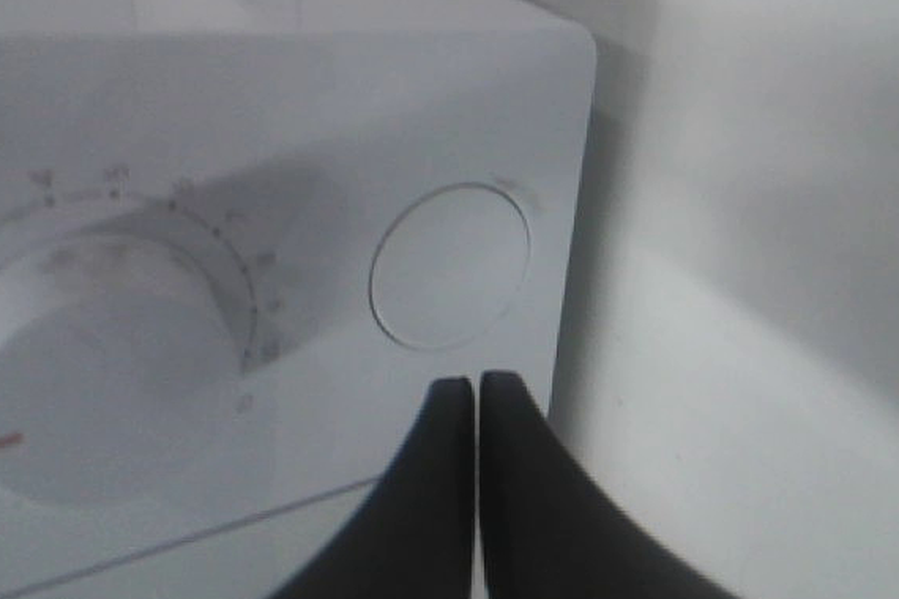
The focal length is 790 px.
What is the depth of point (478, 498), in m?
0.107
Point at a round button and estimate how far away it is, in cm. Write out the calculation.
Position in the image: (450, 267)
Edge pixels: (384, 332), (514, 201)
Apparent size = √((514 − 384)² + (332 − 201)²) = 185 px
Real size ≈ 3.6 cm
Distance from the camera = focal length × real size / apparent size = 790 × 3.6 / 185 = 15.4 cm
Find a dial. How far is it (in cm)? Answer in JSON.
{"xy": [96, 352], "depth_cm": 10.8}
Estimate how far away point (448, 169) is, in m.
0.144
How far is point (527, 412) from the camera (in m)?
0.103
